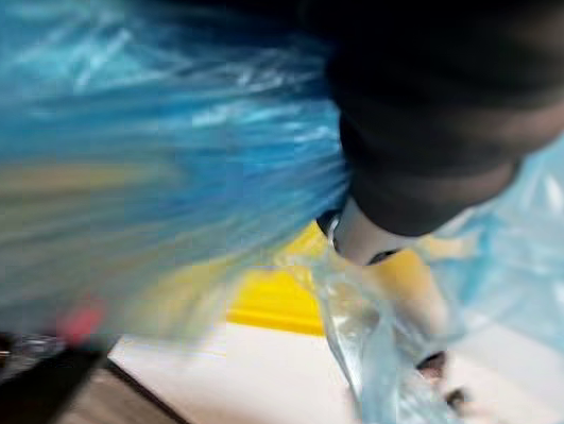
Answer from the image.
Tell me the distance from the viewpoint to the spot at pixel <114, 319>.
6 inches
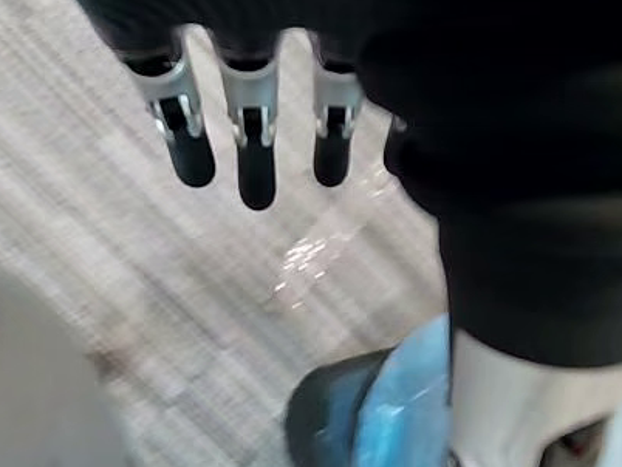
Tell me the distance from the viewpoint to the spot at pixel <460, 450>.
3 inches
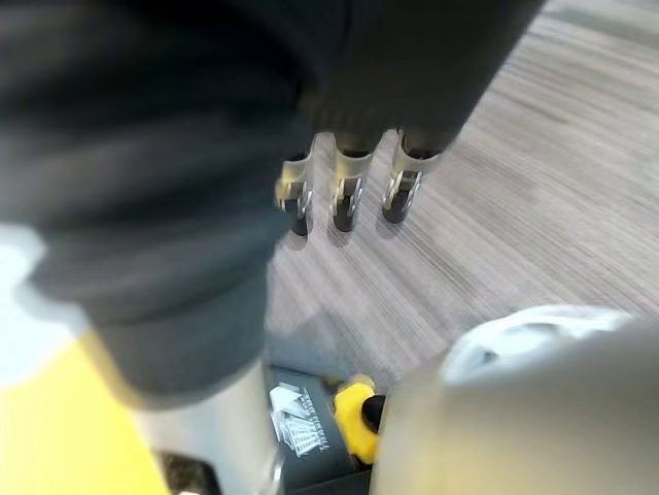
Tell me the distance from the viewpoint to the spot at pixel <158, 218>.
2 inches
